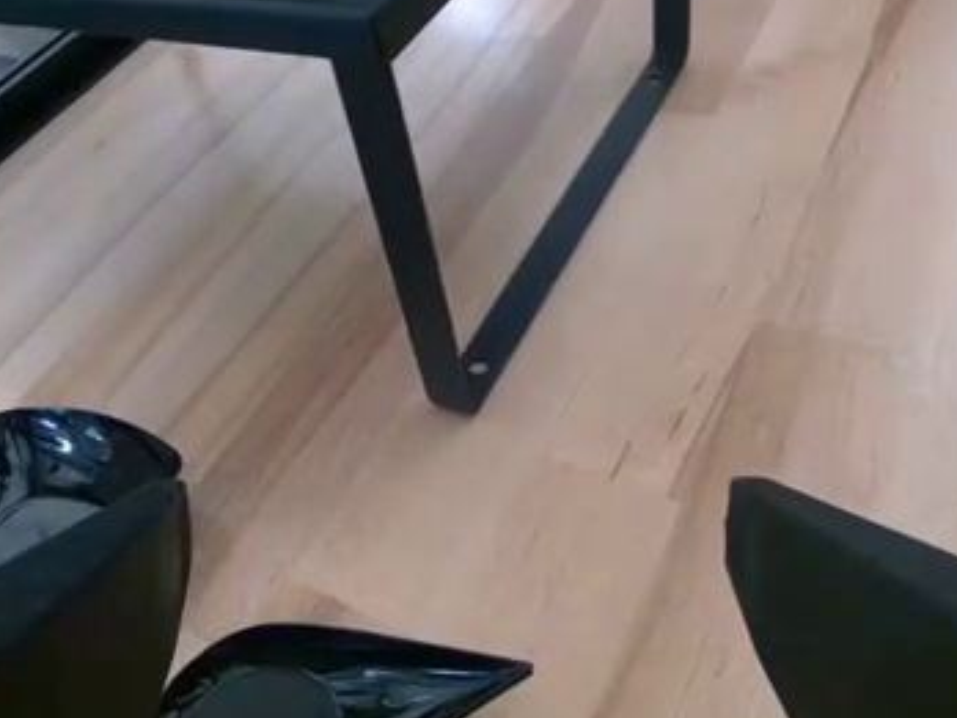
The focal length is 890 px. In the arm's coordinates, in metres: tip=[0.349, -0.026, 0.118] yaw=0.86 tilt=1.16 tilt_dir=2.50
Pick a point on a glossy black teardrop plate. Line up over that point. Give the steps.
Glossy black teardrop plate: pixel (303, 705)
Going straight down, the gripper lands: below the picture
Error right in the picture ~ -0.050 m
Error up in the picture ~ 0.036 m
Picture right, in the arm's axes = (cos(yaw), sin(yaw)) = (cos(0.86), sin(0.86)) = (0.652, 0.758)
Picture up, in the arm's axes = (-sin(yaw), cos(yaw)) = (-0.758, 0.652)
Move = error right * picture right + error up * picture up = -0.050 * (0.652, 0.758) + 0.036 * (-0.758, 0.652) = (-0.060, -0.014) m
Goal = tip + move = (0.349, -0.026) + (-0.060, -0.014) = (0.289, -0.040) m
Length of the move = sqrt((-0.060)**2 + (-0.014)**2) = 0.062 m
Already lined up (within 0.02 m)? 0.062 >= 0.02, so no
